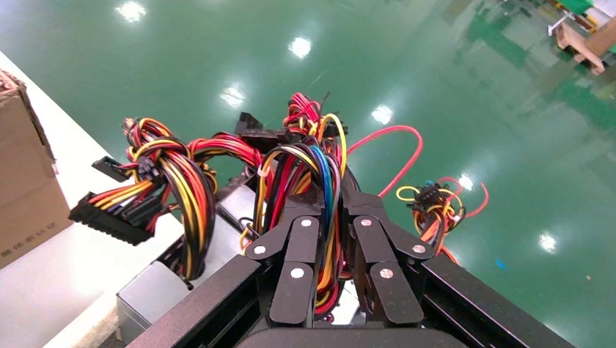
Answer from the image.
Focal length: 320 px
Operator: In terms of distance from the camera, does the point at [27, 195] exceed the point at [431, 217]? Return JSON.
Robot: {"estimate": true}
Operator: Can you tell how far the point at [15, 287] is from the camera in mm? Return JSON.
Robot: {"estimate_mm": 392}
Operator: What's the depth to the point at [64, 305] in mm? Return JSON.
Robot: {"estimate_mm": 401}
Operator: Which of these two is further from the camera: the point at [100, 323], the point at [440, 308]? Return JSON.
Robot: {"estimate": "point at [100, 323]"}
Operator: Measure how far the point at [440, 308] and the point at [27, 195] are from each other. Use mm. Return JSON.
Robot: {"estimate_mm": 436}
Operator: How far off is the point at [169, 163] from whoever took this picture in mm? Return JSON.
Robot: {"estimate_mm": 220}
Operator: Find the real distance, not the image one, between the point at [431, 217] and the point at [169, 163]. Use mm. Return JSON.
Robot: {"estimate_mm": 210}
